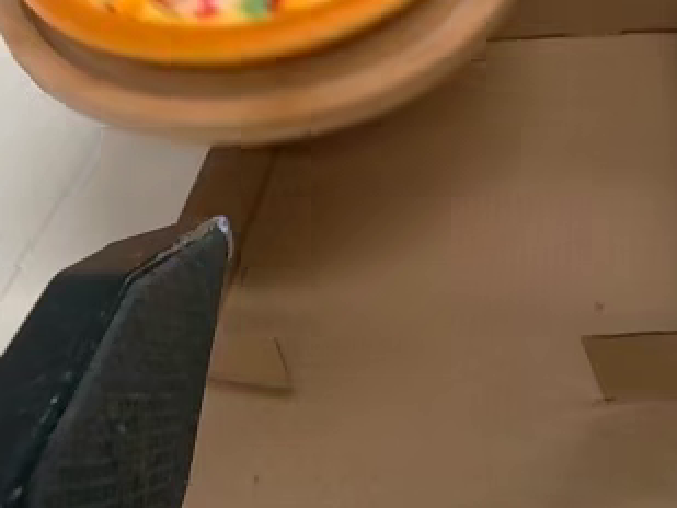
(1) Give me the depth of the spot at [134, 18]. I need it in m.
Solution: Approx. 0.272 metres
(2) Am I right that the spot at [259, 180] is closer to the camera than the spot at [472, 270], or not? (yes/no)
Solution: No
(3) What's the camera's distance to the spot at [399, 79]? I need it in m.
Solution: Approx. 0.269 metres
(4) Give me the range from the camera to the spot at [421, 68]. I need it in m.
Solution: Approx. 0.270 metres
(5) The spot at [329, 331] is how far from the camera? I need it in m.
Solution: Approx. 0.295 metres
